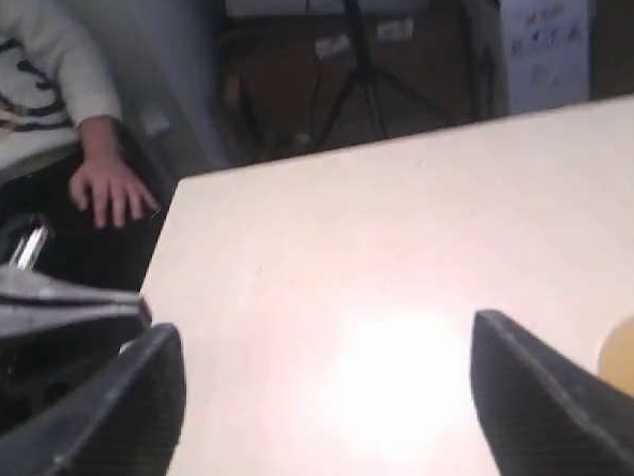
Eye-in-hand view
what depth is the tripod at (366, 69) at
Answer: 132.8 centimetres.
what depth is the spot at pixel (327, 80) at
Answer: 160.3 centimetres.
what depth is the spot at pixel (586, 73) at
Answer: 129.5 centimetres.
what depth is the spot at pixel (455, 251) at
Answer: 50.6 centimetres.
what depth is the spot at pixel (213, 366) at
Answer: 47.4 centimetres.
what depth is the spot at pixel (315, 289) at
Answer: 51.3 centimetres.
